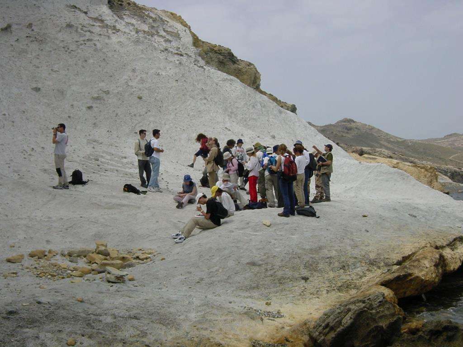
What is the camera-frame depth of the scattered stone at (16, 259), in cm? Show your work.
Edges: (5, 261), (24, 257)
Real size across the line of sight: about 31.5 cm
Apparent size = sqrt((24 - 5)^2 + (261 - 257)^2) = 19 px
Focal length: about 440 px
Depth = focal length * real size / apparent size = 440 * 31.5 / 19 = 729.5 cm
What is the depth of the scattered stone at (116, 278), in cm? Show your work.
Edges: (104, 278), (125, 280)
Real size across the line of sight: about 32.0 cm
Apparent size = sqrt((125 - 104)^2 + (280 - 278)^2) = 21 px
Depth = focal length * real size / apparent size = 440 * 32.0 / 21 = 670.5 cm
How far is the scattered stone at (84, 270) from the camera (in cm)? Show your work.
Edges: (77, 270), (92, 270)
Real size across the line of sight: about 23.8 cm
Apparent size = 92 - 77 = 15 px
Depth = focal length * real size / apparent size = 440 * 23.8 / 15 = 698.1 cm
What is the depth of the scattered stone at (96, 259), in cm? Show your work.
Edges: (86, 255), (102, 260)
Real size across the line of sight: about 29.6 cm
Apparent size = sqrt((102 - 86)^2 + (260 - 255)^2) = 17 px
Depth = focal length * real size / apparent size = 440 * 29.6 / 17 = 766.1 cm
